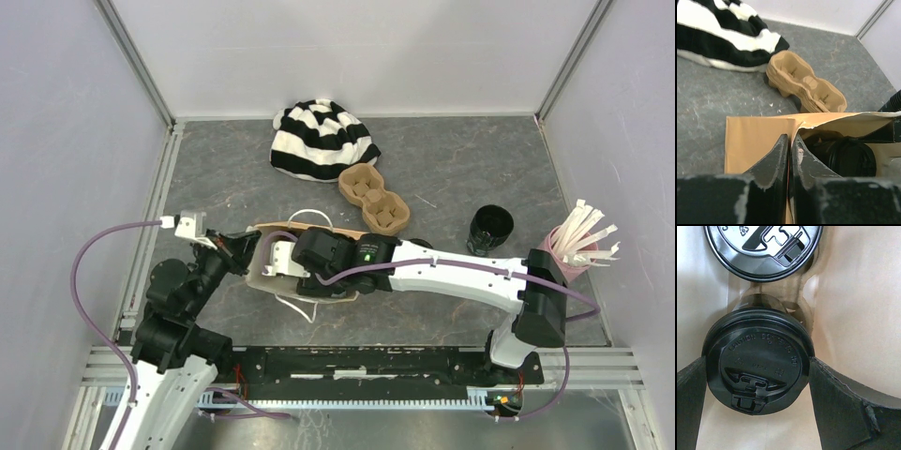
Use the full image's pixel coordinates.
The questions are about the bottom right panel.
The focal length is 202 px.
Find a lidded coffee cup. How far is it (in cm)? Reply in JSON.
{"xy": [758, 359], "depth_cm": 14.5}
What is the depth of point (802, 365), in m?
0.146
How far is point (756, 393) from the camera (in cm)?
15.8
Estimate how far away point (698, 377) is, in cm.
12.1
